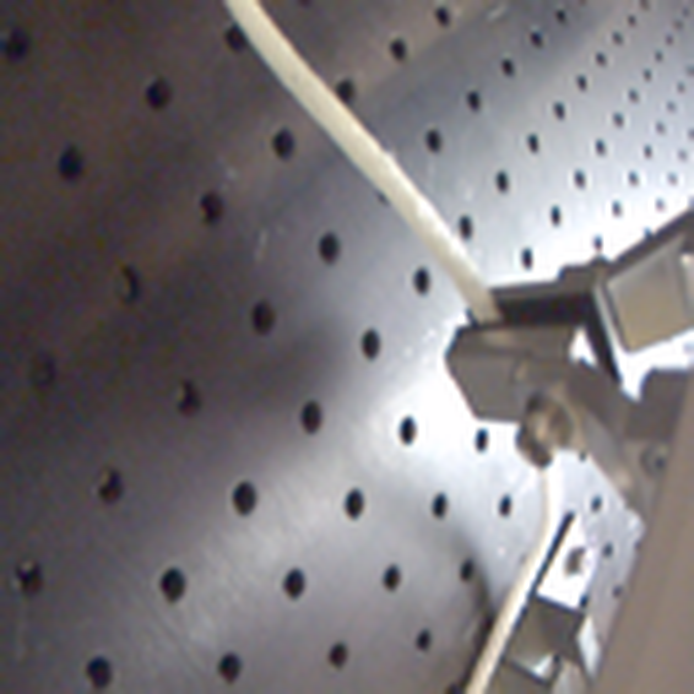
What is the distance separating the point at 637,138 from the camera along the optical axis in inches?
10.47

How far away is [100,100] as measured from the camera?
117 mm

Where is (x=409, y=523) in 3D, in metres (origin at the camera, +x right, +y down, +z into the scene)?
(0.018, 0.041, 0.175)

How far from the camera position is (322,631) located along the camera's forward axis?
0.157 m

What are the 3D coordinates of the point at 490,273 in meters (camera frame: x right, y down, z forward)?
(0.048, -0.020, 0.195)

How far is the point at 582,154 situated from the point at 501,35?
62 mm

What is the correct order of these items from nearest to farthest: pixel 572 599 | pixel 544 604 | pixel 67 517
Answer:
pixel 67 517 < pixel 544 604 < pixel 572 599

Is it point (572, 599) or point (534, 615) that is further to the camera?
point (572, 599)

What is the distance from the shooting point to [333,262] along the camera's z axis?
15.7 centimetres

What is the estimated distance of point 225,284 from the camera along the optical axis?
137mm

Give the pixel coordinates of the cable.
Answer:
(382, 176)

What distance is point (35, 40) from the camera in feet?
0.351

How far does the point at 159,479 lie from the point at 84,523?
20 millimetres

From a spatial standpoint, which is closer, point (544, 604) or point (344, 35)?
point (344, 35)

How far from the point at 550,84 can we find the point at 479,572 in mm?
149

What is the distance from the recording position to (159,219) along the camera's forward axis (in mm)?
127

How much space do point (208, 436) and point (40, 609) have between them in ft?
0.170

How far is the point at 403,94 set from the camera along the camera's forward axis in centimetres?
17.0
